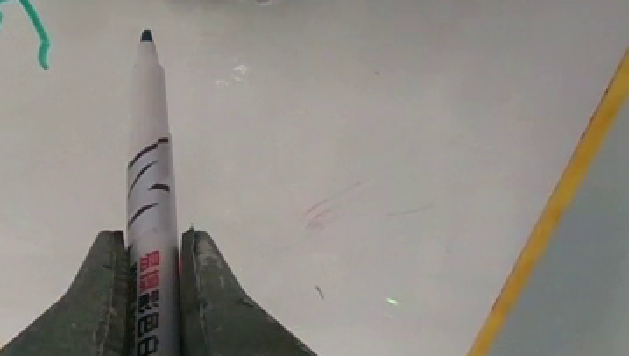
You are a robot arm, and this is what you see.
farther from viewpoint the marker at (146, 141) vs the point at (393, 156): The point at (393, 156)
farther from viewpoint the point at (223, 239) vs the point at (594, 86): The point at (223, 239)
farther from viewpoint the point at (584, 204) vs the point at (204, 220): The point at (584, 204)
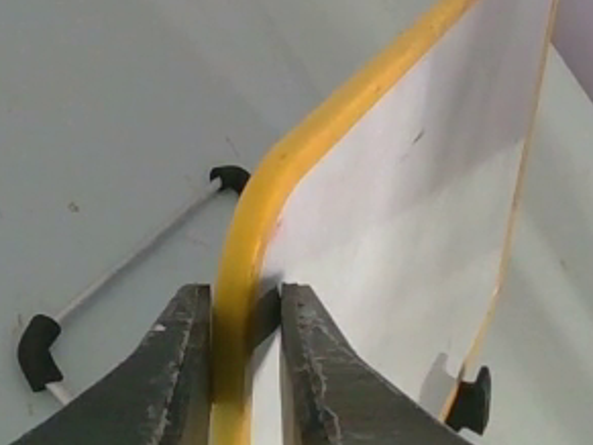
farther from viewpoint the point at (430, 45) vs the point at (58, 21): The point at (58, 21)
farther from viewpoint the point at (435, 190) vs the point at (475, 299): The point at (475, 299)
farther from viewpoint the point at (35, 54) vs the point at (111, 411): The point at (35, 54)
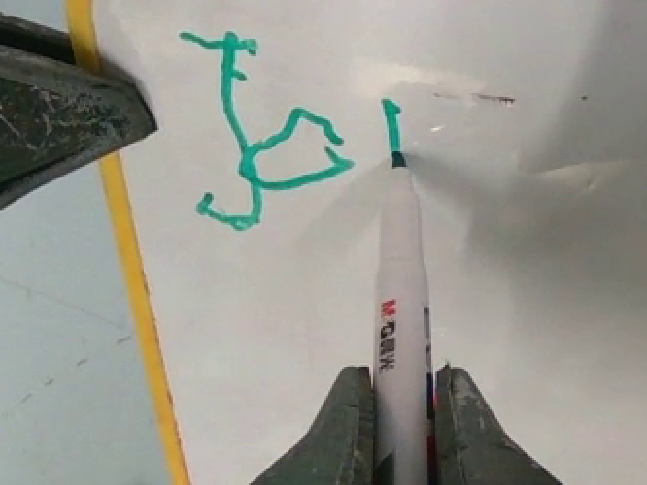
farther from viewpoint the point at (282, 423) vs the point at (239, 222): The point at (282, 423)
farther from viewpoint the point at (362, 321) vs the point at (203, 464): The point at (203, 464)
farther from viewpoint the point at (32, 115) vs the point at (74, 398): The point at (74, 398)
